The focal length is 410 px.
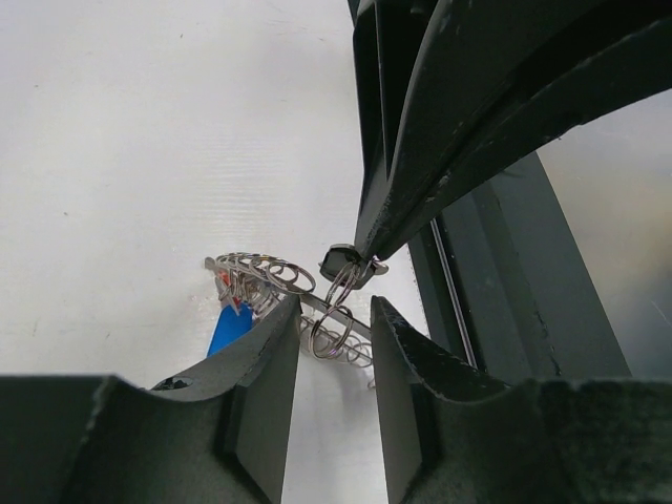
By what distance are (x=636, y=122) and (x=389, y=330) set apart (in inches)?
21.31

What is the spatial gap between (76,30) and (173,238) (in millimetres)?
231

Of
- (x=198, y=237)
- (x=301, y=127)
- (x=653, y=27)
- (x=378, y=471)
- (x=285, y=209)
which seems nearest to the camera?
(x=653, y=27)

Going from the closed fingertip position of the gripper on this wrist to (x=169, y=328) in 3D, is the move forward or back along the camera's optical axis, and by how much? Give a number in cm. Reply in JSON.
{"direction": "forward", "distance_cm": 12.4}

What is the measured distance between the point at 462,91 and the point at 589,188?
0.407 m

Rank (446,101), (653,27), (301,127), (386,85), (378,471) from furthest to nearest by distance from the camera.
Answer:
(301,127) → (378,471) → (386,85) → (446,101) → (653,27)

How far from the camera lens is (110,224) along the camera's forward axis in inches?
11.63

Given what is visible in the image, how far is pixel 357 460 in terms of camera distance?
0.263 meters

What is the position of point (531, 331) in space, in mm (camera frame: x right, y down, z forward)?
(156, 59, 331)

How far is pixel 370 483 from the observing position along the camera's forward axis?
0.259m

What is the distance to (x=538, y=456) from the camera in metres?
0.035

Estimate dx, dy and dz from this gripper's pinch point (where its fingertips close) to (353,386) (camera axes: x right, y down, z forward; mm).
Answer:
(12, 71, 134)

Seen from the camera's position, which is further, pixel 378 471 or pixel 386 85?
pixel 378 471

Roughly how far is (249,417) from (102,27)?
1.415ft

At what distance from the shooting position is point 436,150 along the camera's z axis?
10.4 centimetres

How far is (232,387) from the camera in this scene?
0.071 metres

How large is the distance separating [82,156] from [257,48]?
197 mm

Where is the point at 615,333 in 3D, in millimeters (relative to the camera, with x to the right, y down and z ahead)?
(238, 64, 349)

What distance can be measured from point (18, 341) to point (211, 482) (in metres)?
0.258

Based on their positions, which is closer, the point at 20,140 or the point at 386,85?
the point at 386,85

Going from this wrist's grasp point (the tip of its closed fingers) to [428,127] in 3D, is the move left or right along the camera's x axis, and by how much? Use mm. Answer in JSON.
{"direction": "right", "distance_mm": 23}

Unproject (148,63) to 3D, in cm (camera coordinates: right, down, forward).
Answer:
(-17.1, -17.6, 36.8)

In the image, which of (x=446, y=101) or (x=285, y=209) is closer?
(x=446, y=101)

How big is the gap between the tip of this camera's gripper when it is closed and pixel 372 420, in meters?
0.158

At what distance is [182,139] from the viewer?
1.116ft

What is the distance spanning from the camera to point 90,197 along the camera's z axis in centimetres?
30.1

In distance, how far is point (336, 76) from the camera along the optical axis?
0.412m
